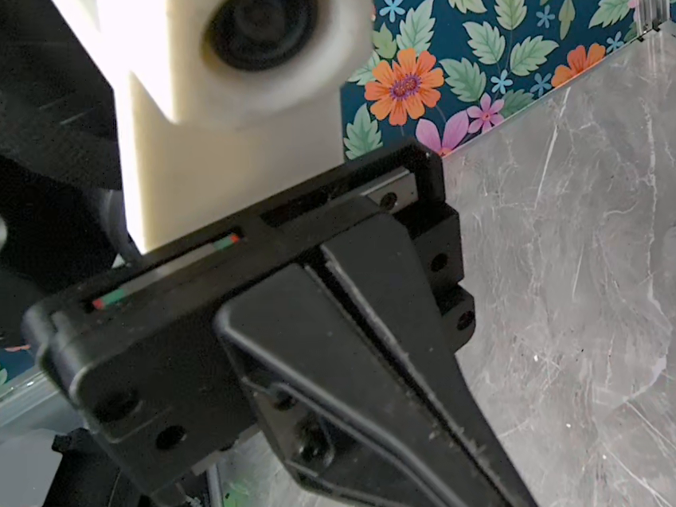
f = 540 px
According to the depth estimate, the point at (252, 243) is 14.0 centimeters from the camera.
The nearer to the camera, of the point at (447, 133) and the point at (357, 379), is the point at (357, 379).
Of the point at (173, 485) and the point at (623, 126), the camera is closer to the point at (173, 485).
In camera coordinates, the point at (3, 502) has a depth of 43.7 centimeters.
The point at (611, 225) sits 50.8 centimeters from the camera.
